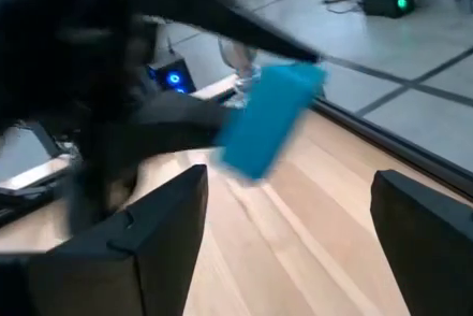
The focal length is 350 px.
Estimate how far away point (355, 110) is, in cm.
216.5
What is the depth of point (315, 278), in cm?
33.2
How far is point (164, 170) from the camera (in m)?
0.58
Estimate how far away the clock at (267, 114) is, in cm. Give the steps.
Actual size ≈ 1.5 cm
Edge pixels: (246, 101), (292, 129)
Size in the image = √((292 − 246)² + (129 − 101)²) = 54 px
Distance from the camera = focal length × actual size / size in the image = 350 × 1.5 / 54 = 9.7 cm
